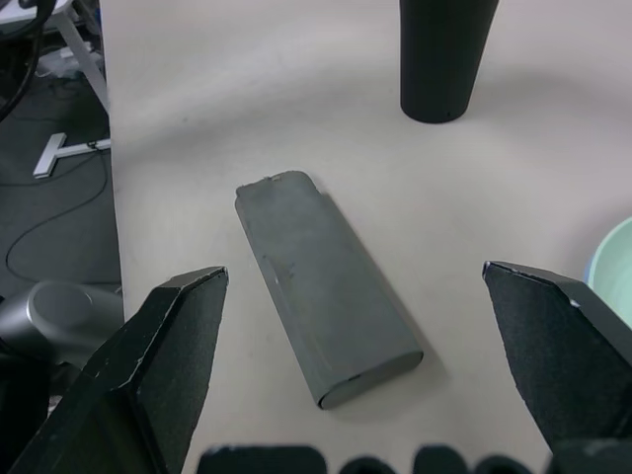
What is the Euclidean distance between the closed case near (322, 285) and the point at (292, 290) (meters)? Around 0.016 metres
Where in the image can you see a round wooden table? I'd need a view that shows the round wooden table, and this one doesn't.
